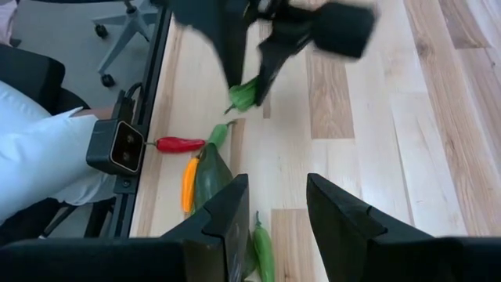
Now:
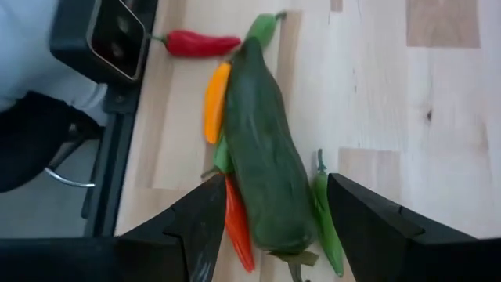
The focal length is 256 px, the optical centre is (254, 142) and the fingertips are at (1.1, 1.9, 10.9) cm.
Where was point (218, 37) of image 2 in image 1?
[190, 139]
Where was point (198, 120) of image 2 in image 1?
[178, 196]
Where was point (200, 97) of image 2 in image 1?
[179, 180]
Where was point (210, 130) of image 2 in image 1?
[186, 203]
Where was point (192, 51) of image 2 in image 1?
[174, 149]
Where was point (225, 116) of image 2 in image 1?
[195, 195]
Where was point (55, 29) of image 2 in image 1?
[89, 149]
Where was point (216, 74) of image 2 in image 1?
[189, 164]
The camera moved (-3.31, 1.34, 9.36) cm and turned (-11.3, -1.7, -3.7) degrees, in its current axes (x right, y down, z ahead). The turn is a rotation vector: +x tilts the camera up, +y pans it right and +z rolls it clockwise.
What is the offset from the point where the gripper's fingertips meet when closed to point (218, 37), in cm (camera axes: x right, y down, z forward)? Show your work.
In image 1: (190, 139)
Lens distortion: small
With the camera's turn undone = (190, 139) rotated by (11.3, 1.7, 3.7) degrees = (199, 84)
Parallax in y = 84 - 37 = 47 px
Pixels from centre = 84 - 142 = -58 px
Depth = (focal length * move down - pixels from centre * move ahead) / parallax = (256 * 1.34 - (-58) * 9.36) / 47 = (343.04 - (-542.88)) / 47 = 885.92 / 47 = 18.8 cm
Right of the camera = (x - centre x) * depth / focal length = (218 - 254) * 18.8 / 256 = -2.6 cm
Down from the camera = (y - centre y) * depth / focal length = (37 - 142) * 18.8 / 256 = -7.7 cm
Offset = (right, down, depth) - fingertips = (-2.6, -7.7, 18.8) - (1.1, 1.9, 10.9) = (-3.7, -9.6, 7.9) cm
Is that point where the fingertips would close? no
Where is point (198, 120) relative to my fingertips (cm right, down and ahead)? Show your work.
In image 1: (178, 196)
Lens distortion: small
With the camera's turn undone = (178, 196) rotated by (11.3, 1.7, 3.7) degrees = (186, 140)
Parallax in y = 140 - 120 = 20 px
Pixels from centre = 140 - 142 = -2 px
Depth = (focal length * move down - pixels from centre * move ahead) / parallax = (256 * 1.34 - (-2) * 9.36) / 20 = (343.04 - (-18.72)) / 20 = 361.76 / 20 = 18.1 cm
Right of the camera = (x - centre x) * depth / focal length = (198 - 254) * 18.1 / 256 = -4.0 cm
Down from the camera = (y - centre y) * depth / focal length = (120 - 142) * 18.1 / 256 = -1.6 cm
Offset = (right, down, depth) - fingertips = (-4.0, -1.6, 18.1) - (1.1, 1.9, 10.9) = (-5.1, -3.5, 7.2) cm
Is that point where the fingertips would close? no
